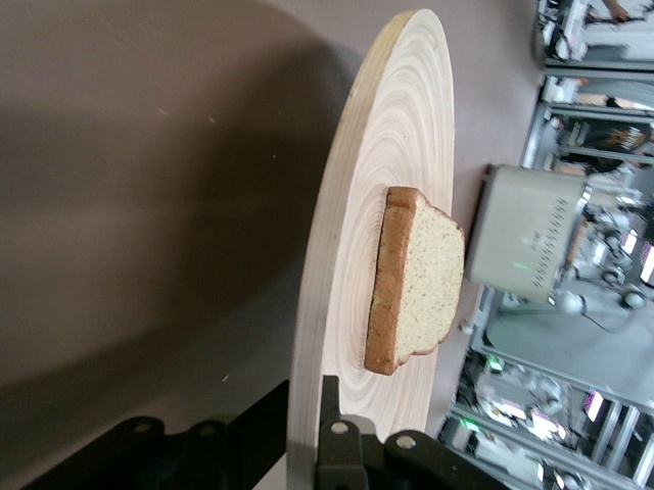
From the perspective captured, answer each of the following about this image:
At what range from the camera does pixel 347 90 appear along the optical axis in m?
0.256

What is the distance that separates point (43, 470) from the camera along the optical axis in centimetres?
14.3

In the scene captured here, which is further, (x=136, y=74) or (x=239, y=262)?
(x=239, y=262)

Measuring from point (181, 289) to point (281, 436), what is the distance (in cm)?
8.1

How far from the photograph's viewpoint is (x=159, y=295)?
0.551 feet

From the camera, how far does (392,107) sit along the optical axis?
20.2 centimetres

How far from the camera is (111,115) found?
0.428ft

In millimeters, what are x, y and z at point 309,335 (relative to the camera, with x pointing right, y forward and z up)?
(-6, 121, -26)

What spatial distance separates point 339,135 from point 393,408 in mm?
227

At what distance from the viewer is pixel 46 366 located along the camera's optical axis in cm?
13.4

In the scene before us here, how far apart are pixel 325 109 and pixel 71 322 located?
17.4 cm

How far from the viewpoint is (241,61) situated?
0.567 feet

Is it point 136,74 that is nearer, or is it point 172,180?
point 136,74

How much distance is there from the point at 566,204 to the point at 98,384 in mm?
764

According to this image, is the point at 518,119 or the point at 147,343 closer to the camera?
the point at 147,343

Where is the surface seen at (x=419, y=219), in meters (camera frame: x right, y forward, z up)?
(0.053, 0.233, 0.017)

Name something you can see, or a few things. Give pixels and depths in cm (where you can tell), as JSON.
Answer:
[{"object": "plate", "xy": [348, 255]}, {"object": "toaster", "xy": [522, 245], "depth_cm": 75.7}, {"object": "bread", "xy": [415, 282], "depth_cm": 24.2}]

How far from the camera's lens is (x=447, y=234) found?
0.275m
